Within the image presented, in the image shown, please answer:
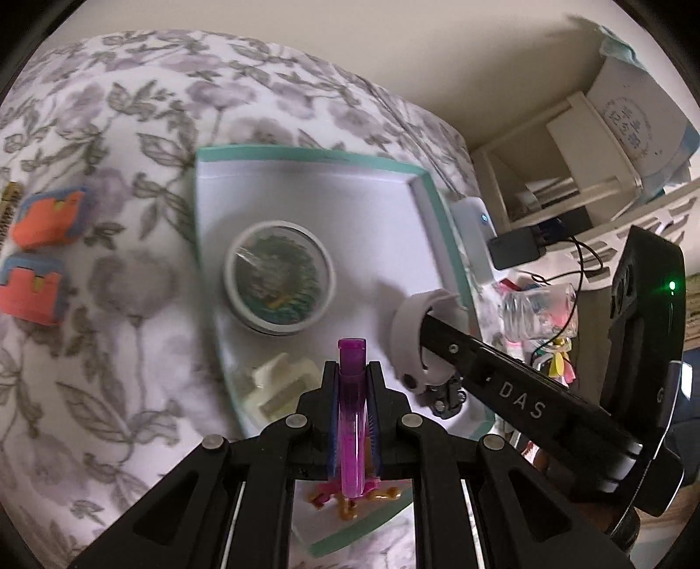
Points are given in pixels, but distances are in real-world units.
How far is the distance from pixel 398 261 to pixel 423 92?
0.340 meters

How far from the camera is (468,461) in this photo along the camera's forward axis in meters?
0.062

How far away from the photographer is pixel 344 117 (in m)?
0.253

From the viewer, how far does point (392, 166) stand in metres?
0.240

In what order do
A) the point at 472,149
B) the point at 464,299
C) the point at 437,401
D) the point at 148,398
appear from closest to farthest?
1. the point at 148,398
2. the point at 437,401
3. the point at 464,299
4. the point at 472,149

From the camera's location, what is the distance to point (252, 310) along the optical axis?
143mm

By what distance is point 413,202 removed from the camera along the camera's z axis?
276mm

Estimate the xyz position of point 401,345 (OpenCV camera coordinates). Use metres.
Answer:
(0.038, 0.032, 0.189)

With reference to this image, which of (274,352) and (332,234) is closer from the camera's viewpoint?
(274,352)

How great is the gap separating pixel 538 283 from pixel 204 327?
0.468 metres

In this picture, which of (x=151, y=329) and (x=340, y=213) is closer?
(x=151, y=329)

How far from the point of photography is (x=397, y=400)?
0.299 feet

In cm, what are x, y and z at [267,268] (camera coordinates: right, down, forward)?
(-4.8, -1.9, 15.3)

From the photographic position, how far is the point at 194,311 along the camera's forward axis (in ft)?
0.490

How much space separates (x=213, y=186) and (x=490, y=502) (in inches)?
8.86

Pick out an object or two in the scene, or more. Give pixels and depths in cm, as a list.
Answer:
- teal-rimmed tray (438, 206): 26.1 cm

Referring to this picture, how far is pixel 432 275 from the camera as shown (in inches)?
10.46

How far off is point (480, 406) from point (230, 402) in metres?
0.251
